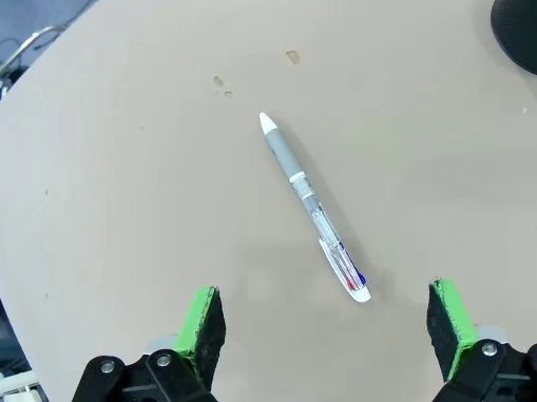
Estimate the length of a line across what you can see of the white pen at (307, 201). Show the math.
Actual size ≈ 13.9 cm
Edges: (259, 117), (364, 301)
Size in the image = √((364 - 259)² + (301 - 117)²) = 212 px
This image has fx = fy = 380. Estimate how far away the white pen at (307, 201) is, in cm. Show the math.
Distance from the camera = focal length · actual size / size in the image = 380 · 13.9 / 212 = 24.9 cm
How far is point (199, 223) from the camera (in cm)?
26.0
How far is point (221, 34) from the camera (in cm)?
27.5
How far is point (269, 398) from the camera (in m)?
0.240
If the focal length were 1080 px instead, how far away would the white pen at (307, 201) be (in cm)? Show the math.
Distance from the camera = focal length · actual size / size in the image = 1080 · 13.9 / 212 = 70.8 cm
